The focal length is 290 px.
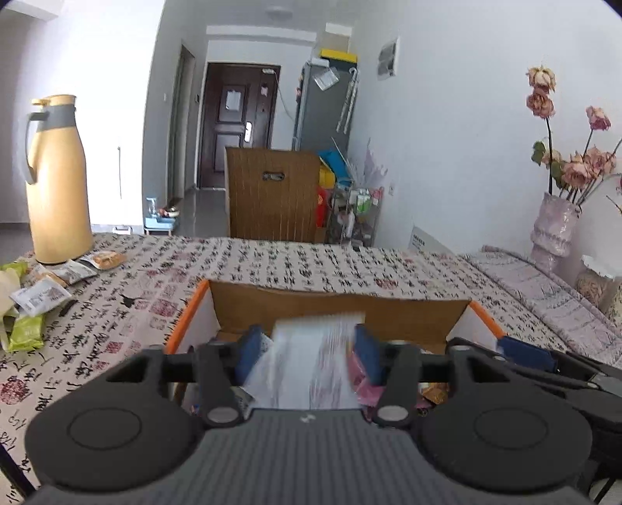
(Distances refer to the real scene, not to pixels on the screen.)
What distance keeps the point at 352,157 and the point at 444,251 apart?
173.0cm

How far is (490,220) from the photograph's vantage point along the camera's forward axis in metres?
0.992

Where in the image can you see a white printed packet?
(311,361)

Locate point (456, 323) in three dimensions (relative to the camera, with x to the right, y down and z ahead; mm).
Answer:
(195, 85, 344)

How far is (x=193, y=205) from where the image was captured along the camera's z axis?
11.355 feet

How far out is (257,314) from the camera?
32.2 centimetres

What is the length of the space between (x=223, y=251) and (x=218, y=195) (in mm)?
3830

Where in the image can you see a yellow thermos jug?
(56,183)

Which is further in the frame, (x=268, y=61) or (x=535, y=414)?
(x=268, y=61)

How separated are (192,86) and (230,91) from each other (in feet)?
2.565

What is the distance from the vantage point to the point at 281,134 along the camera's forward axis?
14.051 ft

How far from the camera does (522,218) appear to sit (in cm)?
81.6

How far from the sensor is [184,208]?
10.877 ft

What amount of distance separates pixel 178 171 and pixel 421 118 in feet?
10.174

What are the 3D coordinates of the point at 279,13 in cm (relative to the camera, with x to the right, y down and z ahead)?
(-37.7, -318.1, 274.4)

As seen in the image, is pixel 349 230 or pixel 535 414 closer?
pixel 535 414

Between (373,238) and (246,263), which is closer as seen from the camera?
(246,263)

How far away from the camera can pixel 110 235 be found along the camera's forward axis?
1.765 feet

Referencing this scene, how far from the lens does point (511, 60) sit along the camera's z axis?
28.65 inches
